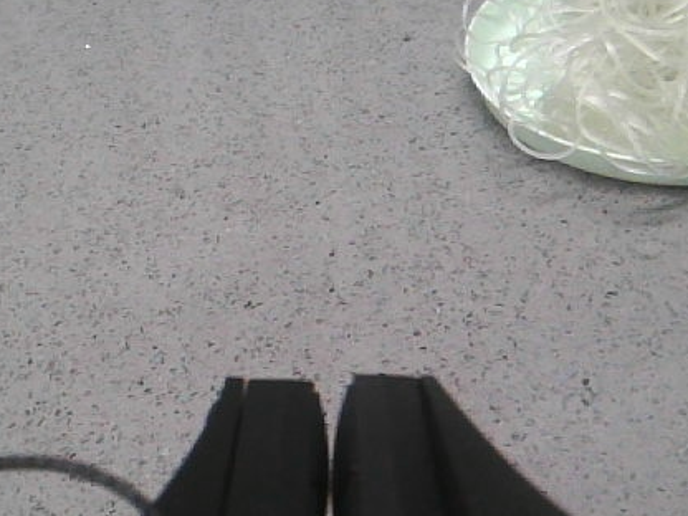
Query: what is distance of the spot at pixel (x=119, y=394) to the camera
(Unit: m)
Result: 0.307 m
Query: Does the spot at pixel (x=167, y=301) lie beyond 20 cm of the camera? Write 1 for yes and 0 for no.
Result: 1
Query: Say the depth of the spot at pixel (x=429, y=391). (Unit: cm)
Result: 10.8 cm
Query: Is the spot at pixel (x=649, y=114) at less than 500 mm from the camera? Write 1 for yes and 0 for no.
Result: 1
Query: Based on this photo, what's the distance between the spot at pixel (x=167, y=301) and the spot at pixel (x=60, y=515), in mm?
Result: 95 mm
